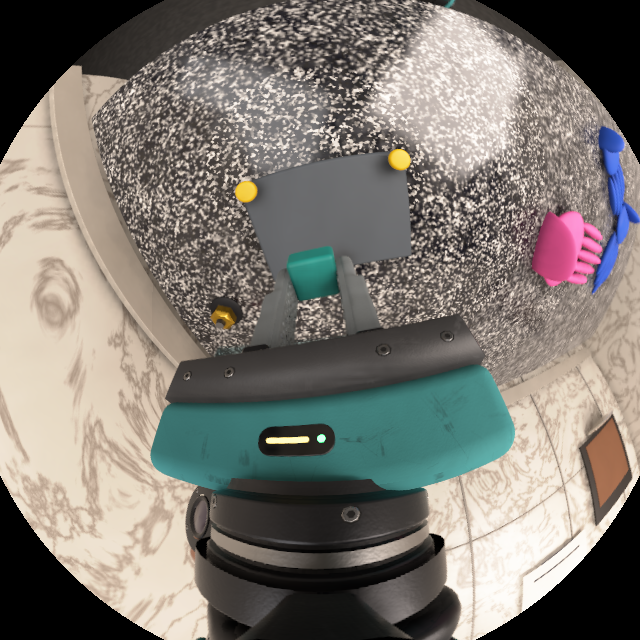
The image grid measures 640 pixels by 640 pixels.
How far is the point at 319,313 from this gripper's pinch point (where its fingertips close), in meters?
0.26

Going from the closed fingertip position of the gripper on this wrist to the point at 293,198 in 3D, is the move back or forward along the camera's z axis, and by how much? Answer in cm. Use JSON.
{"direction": "forward", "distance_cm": 9.5}

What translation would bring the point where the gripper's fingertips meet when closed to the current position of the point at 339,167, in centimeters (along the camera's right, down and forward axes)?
(2.7, -15.6, 6.8)

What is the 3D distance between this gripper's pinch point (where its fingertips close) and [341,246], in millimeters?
162

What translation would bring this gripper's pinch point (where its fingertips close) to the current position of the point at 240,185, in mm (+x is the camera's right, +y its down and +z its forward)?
(-92, -128, 60)

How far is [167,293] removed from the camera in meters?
0.37

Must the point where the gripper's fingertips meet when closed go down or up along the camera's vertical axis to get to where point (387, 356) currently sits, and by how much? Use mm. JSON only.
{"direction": "down", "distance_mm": 43}

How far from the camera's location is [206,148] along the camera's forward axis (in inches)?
8.10

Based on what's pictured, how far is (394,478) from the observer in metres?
0.03

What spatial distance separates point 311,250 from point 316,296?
0.099ft

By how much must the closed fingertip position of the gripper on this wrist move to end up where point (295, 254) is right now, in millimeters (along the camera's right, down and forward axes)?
(-13, -10, -16)

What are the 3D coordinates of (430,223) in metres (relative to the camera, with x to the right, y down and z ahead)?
(0.179, -0.156, 0.292)

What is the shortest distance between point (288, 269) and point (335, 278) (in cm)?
3.0

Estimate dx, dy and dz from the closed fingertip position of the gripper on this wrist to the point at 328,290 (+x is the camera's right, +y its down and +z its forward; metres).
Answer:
(0.008, 0.013, -0.012)

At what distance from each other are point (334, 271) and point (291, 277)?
0.088 ft

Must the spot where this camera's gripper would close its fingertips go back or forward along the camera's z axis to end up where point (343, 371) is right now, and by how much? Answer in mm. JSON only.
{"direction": "back", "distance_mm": 91}

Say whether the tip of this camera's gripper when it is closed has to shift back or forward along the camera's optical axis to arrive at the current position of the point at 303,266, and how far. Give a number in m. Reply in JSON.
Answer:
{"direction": "back", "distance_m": 0.024}

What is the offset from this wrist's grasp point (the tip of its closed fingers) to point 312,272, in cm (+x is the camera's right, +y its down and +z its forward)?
(-0.2, 0.3, -2.1)

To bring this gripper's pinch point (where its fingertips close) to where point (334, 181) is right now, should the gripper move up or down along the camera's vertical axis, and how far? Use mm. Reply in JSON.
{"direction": "up", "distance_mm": 141}

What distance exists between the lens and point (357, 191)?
238 millimetres
